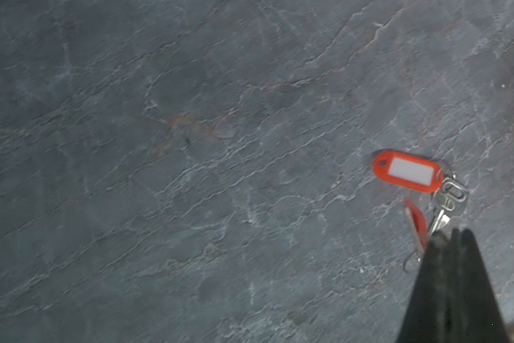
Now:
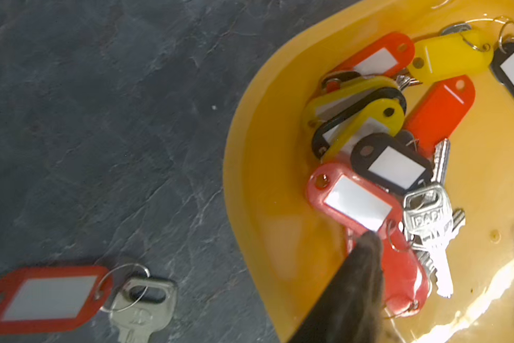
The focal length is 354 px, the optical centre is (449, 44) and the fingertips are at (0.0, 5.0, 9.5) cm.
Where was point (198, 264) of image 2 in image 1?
[482, 182]
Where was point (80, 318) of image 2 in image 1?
[431, 187]
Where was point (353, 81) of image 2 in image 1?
out of view
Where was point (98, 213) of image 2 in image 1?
[432, 131]
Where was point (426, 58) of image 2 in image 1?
out of view
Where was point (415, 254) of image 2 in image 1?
out of view
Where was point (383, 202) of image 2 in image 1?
out of view
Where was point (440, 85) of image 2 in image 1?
out of view
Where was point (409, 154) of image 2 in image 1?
out of view
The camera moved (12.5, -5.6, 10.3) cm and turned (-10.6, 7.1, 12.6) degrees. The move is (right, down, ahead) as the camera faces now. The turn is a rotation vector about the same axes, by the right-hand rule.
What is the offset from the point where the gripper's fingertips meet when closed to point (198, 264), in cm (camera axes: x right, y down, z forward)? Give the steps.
In image 1: (482, 182)
Lens distortion: small
Without the rotation = (482, 182) rotated by (10.6, -7.1, -12.6) degrees = (458, 105)
Shift in x = 458 - 198 = 260 px
Pixels from centre = 458 - 449 = 9 px
Depth = (focal length * move right - pixels from centre * move ahead) / shift = (354 * 12.5 - 9 * 10.3) / 260 = (4425 - 92.7) / 260 = 4332.3 / 260 = 16.7 cm
Right of the camera ≈ -11.9 cm
Down from the camera ≈ 9.8 cm
From the fingertips = (right, down, depth) - fingertips = (-11.9, 9.8, 16.7) - (0.0, 5.0, 9.5) = (-11.9, 4.8, 7.2) cm
Would the fingertips close on that exact spot? no
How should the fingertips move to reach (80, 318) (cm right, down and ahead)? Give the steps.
In image 1: (431, 187)
Lens distortion: small
Without the rotation = (431, 187) rotated by (10.6, -7.1, -12.6) degrees = (412, 122)
Shift in x = 412 - 80 = 332 px
Pixels from centre = 412 - 449 = -37 px
Depth = (focal length * move right - pixels from centre * move ahead) / shift = (354 * 12.5 - (-37) * 10.3) / 332 = (4425 - (-381.1)) / 332 = 4806.1 / 332 = 14.5 cm
Right of the camera ≈ -15.2 cm
Down from the camera ≈ 10.6 cm
From the fingertips = (right, down, depth) - fingertips = (-15.2, 10.6, 14.5) - (0.0, 5.0, 9.5) = (-15.2, 5.6, 5.0) cm
Would the fingertips close on that exact spot? no
